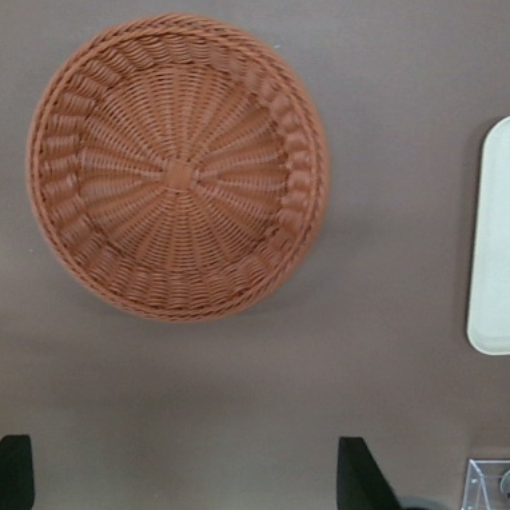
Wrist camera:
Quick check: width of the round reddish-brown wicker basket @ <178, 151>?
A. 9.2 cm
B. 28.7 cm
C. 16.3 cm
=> B.
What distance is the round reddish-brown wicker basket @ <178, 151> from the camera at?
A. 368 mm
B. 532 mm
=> B.
